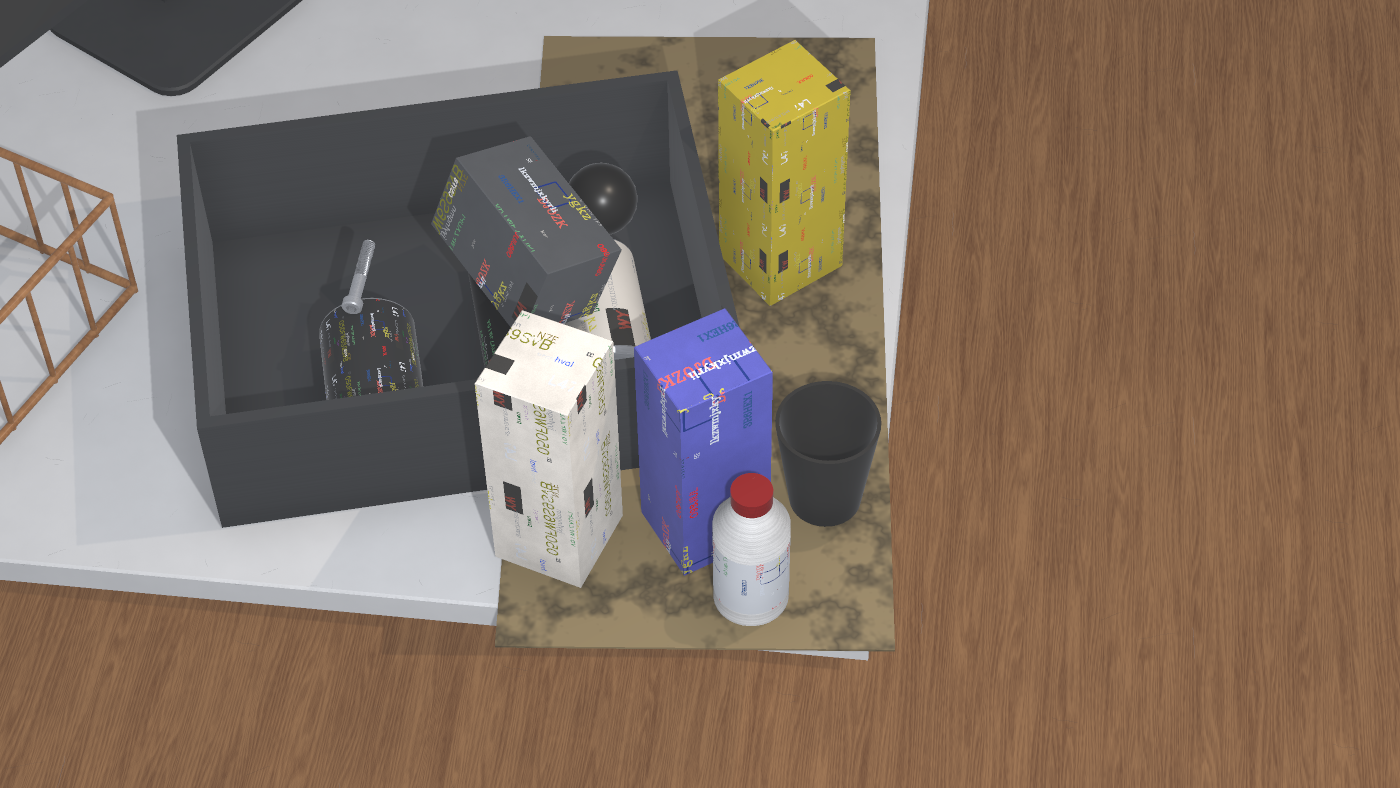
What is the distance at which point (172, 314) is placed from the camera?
6.987ft

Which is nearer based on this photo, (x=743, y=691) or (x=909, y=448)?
(x=743, y=691)

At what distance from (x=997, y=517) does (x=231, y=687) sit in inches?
34.17

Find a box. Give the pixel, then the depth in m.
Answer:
(782, 171), 2.013 m

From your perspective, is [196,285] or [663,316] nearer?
[196,285]

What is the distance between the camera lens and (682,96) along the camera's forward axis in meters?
2.107

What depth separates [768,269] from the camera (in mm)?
2094

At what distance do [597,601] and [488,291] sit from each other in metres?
0.250

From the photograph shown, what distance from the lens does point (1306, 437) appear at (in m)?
3.051

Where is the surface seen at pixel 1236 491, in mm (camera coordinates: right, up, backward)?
(608, -111, -3003)

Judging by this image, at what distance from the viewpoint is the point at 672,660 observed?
112.89 inches

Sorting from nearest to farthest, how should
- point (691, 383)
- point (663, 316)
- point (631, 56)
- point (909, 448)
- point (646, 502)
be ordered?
1. point (691, 383)
2. point (646, 502)
3. point (663, 316)
4. point (631, 56)
5. point (909, 448)

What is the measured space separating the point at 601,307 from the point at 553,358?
21.5 centimetres

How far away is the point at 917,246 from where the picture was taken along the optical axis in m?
3.245

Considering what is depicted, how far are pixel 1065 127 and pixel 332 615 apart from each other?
114.3 cm

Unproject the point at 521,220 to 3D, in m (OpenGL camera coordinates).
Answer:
(-0.132, 0.128, -1.957)

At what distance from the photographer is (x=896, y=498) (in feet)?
9.850

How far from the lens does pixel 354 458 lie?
195.6 cm
